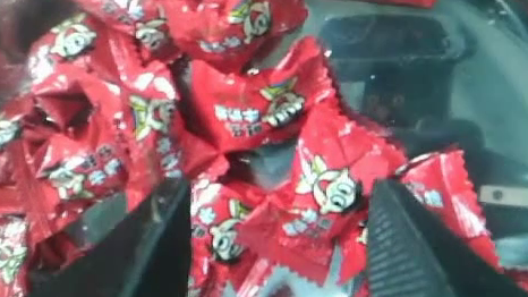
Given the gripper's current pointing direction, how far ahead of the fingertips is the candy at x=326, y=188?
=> Approximately 0.018 metres.
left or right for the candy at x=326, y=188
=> I'd say right.
